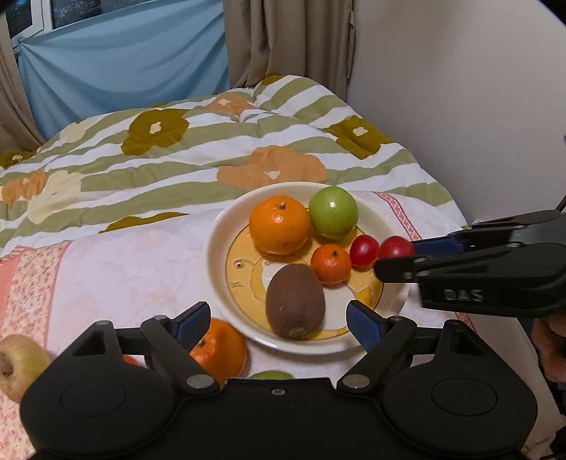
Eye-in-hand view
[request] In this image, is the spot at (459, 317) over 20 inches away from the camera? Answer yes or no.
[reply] No
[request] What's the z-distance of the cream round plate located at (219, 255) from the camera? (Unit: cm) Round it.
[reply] Approximately 26 centimeters
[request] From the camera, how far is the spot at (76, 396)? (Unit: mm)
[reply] Approximately 43 millimeters
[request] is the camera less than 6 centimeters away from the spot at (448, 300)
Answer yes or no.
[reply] No
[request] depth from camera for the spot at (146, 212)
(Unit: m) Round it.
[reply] Approximately 0.58 meters
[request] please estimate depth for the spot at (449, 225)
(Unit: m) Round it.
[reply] Approximately 0.30 meters
